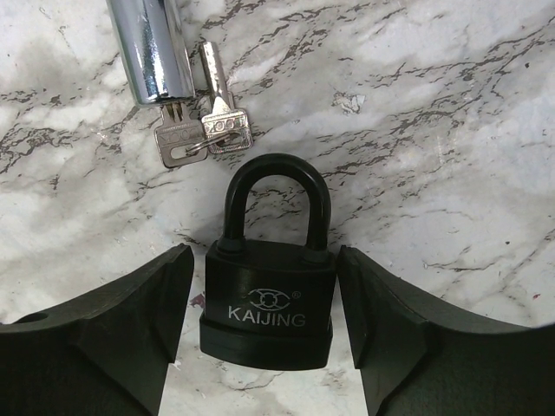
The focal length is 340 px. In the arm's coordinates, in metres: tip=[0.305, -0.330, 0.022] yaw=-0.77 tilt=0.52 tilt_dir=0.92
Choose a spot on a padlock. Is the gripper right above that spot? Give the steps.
Padlock: pixel (264, 320)
Spot straight below the gripper: (264, 255)
Error right in the picture ≈ 0.003 m
Error up in the picture ≈ -0.013 m
Picture right, in the arm's axes = (cos(yaw), sin(yaw)) = (cos(-0.77), sin(-0.77)) = (0.718, -0.696)
Picture up, in the arm's axes = (-sin(yaw), cos(yaw)) = (0.696, 0.718)
Move = error right × picture right + error up × picture up = 0.003 × (0.718, -0.696) + (-0.013) × (0.696, 0.718) = (-0.007, -0.011) m
New position = tip + move = (0.305, -0.330) + (-0.007, -0.011) = (0.298, -0.341) m
Length of the move = √((-0.007)² + (-0.011)²) = 0.013 m
Lined up (within 0.02 m)? 0.013 < 0.02, so yes
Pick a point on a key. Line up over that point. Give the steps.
Key: pixel (226, 125)
Spot straight below the gripper: (264, 255)
Error right in the picture ≈ -0.013 m
Error up in the picture ≈ 0.055 m
Picture right, in the arm's axes = (cos(yaw), sin(yaw)) = (cos(-0.77), sin(-0.77)) = (0.718, -0.696)
Picture up, in the arm's axes = (-sin(yaw), cos(yaw)) = (0.696, 0.718)
Move = error right × picture right + error up × picture up = -0.013 × (0.718, -0.696) + 0.055 × (0.696, 0.718) = (0.029, 0.049) m
New position = tip + move = (0.305, -0.330) + (0.029, 0.049) = (0.334, -0.281) m
Length of the move = √(0.029² + 0.049²) = 0.057 m
Lined up before moving (within 0.02 m)? 0.057 ≥ 0.02, so no
